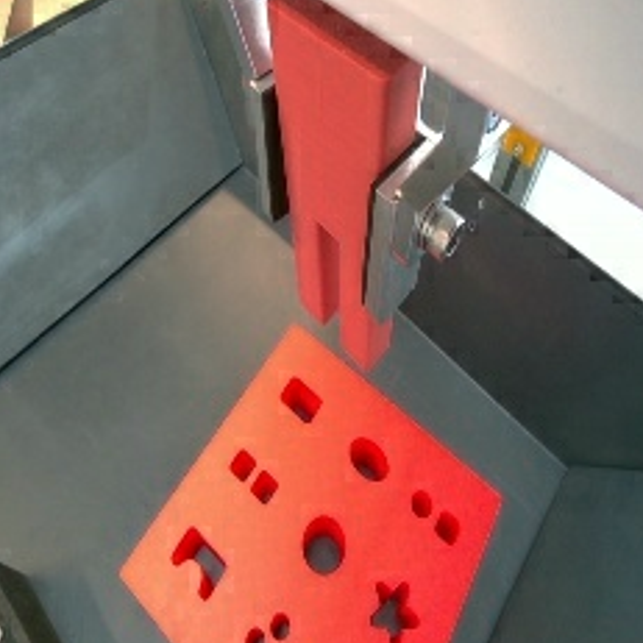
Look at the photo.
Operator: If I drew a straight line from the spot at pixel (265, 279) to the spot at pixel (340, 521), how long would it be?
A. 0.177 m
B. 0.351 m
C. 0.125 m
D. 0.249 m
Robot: D
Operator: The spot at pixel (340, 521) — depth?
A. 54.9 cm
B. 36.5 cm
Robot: B
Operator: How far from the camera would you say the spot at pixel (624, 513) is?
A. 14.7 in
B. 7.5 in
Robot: A
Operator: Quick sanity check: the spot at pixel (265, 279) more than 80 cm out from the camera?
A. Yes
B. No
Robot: B
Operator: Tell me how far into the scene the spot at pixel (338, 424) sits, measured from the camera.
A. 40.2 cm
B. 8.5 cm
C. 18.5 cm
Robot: A
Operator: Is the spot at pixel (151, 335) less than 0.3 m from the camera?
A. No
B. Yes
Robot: A
